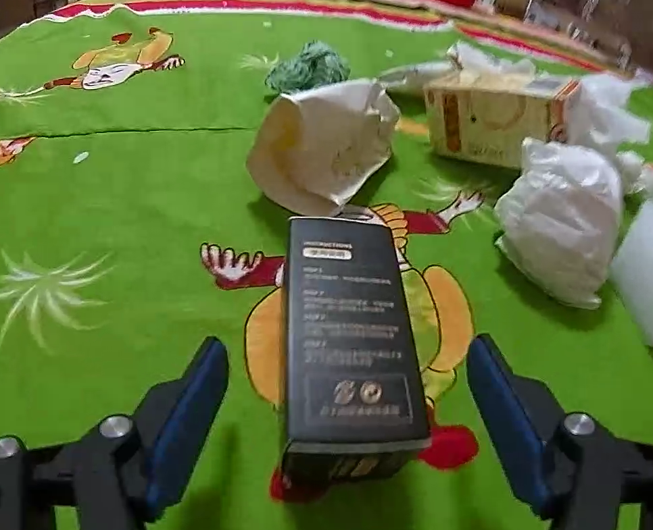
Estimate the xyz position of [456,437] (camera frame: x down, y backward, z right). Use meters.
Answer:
(0.064, -0.139, 0.047)

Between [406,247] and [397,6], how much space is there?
601 millimetres

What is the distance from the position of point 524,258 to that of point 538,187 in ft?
0.119

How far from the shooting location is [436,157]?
26.9cm

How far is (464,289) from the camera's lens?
190 millimetres

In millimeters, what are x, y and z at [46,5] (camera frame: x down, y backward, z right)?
(-2185, -2473, -2498)

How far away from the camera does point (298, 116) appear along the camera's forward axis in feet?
0.581

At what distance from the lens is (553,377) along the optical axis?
0.162 m

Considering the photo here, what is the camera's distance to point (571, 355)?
0.562 ft

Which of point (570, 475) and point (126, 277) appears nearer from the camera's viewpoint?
point (570, 475)

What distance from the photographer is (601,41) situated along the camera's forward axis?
2.824 metres

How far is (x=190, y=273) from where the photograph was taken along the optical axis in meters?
0.174

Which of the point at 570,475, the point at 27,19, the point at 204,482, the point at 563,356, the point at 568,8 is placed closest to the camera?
the point at 570,475

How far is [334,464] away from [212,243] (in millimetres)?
117

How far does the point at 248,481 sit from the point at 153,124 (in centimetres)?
22.3

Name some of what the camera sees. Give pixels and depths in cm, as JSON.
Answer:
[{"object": "matte black carton", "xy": [351, 334], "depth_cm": 11.8}]

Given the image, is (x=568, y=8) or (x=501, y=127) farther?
(x=568, y=8)

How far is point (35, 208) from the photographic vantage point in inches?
7.14
